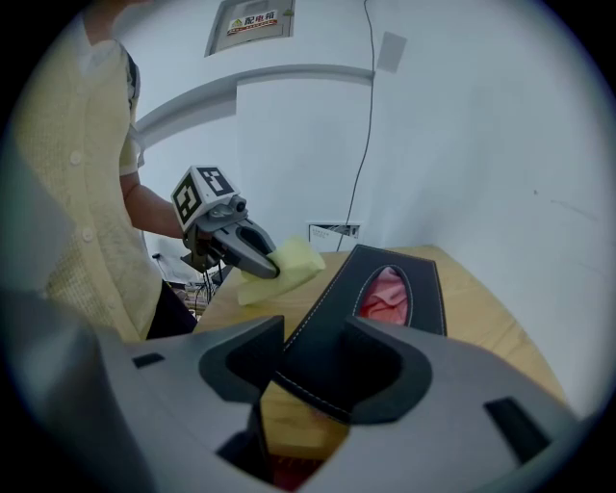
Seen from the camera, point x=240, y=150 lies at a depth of 61cm.
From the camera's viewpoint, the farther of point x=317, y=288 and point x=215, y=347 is point x=317, y=288.
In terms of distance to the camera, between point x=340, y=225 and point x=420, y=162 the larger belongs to point x=340, y=225.
